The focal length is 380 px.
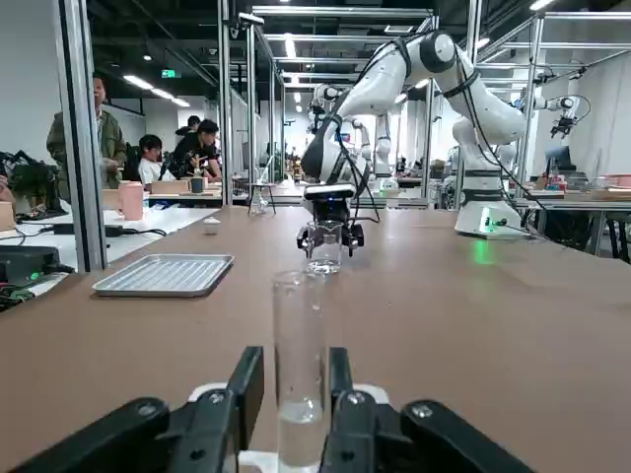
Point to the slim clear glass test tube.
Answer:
(298,345)

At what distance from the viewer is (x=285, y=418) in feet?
0.443

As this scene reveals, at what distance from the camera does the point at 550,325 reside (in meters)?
0.535

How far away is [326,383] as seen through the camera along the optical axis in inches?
5.32

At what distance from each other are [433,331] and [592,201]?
283.9cm

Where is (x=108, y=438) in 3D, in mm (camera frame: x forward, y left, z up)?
(91, 50, -47)

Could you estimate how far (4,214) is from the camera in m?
1.255

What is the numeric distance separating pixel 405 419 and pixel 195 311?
511 millimetres

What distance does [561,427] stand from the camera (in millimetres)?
326

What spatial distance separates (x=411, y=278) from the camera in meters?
0.756

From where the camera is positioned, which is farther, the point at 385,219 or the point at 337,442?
the point at 385,219

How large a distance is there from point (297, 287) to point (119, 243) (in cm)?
108.0

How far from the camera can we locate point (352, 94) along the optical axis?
97.4cm

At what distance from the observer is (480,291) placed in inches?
26.77

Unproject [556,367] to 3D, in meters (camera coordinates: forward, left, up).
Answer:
(0.426, -0.269, -0.141)

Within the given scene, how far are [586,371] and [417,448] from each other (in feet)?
1.411

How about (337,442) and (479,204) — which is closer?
(337,442)

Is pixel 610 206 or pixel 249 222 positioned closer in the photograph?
pixel 249 222
